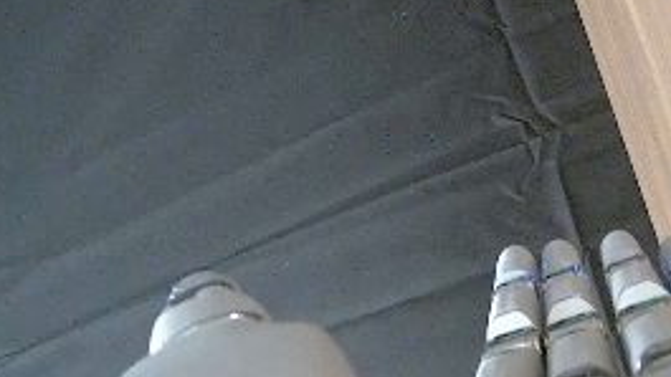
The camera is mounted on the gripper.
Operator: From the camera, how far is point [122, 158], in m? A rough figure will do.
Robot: Approx. 0.73 metres.
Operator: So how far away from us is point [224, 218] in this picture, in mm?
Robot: Approx. 657 millimetres.
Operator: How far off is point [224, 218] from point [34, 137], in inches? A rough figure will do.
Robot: Approx. 11 inches.
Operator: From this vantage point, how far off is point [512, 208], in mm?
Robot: Approx. 533 millimetres.
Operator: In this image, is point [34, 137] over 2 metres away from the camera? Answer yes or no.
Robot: No.
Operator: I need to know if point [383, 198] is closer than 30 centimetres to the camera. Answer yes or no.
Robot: No.
